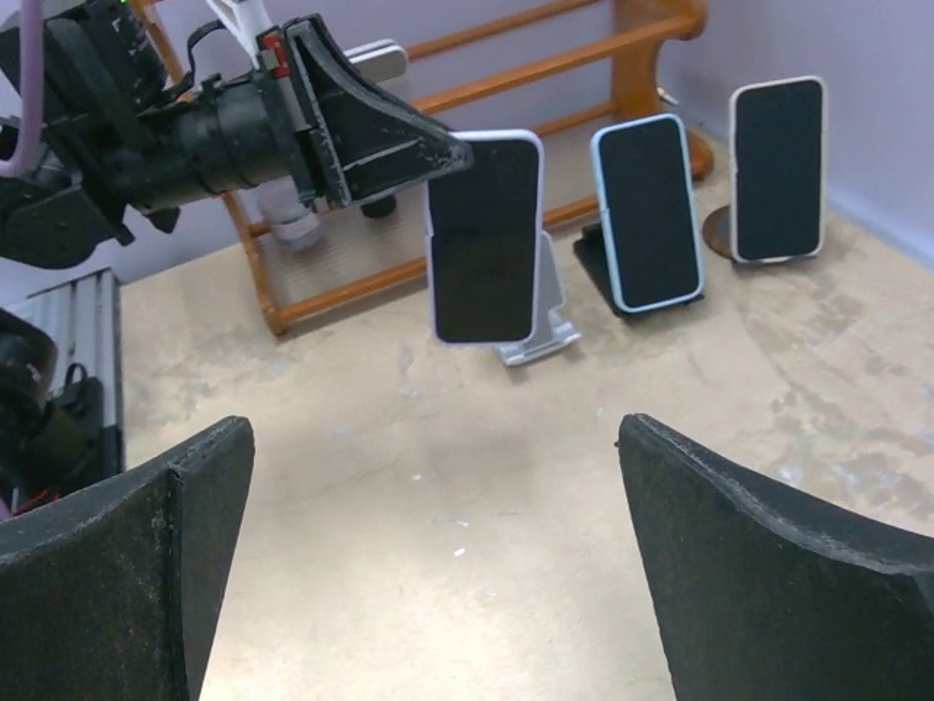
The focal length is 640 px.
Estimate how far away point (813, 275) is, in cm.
56.0
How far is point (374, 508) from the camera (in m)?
0.475
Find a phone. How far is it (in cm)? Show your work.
Location: (777, 108)
Opposite edges: (777, 81), (777, 262)
Span in pixels = 262 - 81 = 181 px
Physical span: about 15.0 cm
Distance = focal length * physical span / span in pixels = 640 * 15.0 / 181 = 53.0 cm
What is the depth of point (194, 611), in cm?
11.3
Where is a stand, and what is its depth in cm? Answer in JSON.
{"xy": [556, 335], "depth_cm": 54.1}
